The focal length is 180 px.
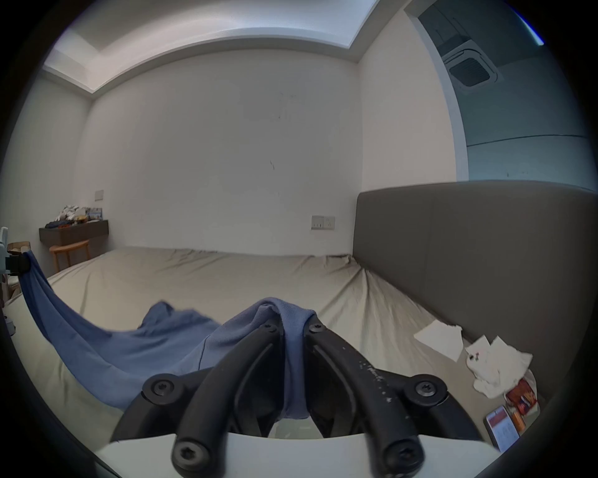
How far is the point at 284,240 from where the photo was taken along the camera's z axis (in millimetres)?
1281

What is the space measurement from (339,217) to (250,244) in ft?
2.253

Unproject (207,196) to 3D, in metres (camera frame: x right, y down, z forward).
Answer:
(-0.663, -0.310, 1.149)

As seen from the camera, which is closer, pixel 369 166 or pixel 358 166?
pixel 369 166

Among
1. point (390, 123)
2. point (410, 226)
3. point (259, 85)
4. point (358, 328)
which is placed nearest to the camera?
point (358, 328)

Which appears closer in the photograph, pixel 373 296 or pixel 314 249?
pixel 373 296

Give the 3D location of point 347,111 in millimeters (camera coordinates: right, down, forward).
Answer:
(395, -1041, 1165)

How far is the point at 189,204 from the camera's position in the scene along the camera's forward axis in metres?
1.137

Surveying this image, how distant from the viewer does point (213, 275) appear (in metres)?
0.822

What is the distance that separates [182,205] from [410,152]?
1513 mm

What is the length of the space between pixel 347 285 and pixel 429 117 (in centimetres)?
90.6

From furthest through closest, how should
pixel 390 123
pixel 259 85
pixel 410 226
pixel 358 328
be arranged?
pixel 259 85 > pixel 390 123 > pixel 410 226 > pixel 358 328

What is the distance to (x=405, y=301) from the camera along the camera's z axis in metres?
0.639

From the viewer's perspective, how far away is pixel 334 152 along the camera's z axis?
1214 mm

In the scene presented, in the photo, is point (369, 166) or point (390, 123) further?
point (369, 166)

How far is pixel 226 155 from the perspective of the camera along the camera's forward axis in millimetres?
1115

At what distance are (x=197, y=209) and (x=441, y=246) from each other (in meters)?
1.436

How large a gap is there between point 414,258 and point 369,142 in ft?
3.036

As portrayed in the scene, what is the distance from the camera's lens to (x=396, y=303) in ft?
2.039

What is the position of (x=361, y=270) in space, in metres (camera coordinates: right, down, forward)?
(0.381, 0.189, 1.025)

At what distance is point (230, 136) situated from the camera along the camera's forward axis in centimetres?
109.3

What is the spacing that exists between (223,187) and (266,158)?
371mm

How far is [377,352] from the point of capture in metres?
0.375
